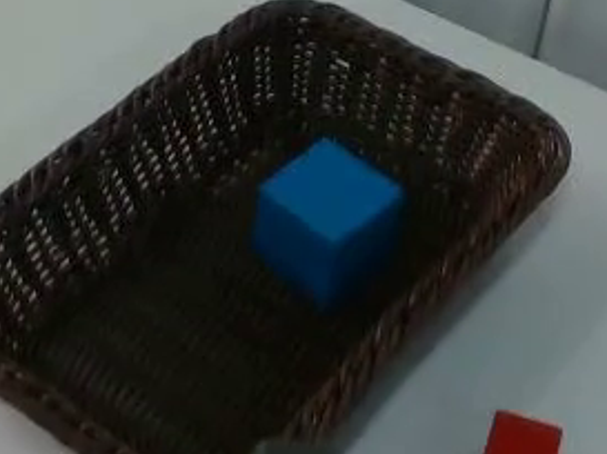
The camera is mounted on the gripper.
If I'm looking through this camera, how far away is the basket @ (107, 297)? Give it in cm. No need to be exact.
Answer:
67 centimeters.
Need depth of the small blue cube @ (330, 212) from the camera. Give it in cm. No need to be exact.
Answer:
63 centimeters.
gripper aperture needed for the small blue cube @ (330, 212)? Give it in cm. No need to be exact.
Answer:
7 centimeters.
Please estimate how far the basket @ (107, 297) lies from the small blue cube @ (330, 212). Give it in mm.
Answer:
120 millimeters.
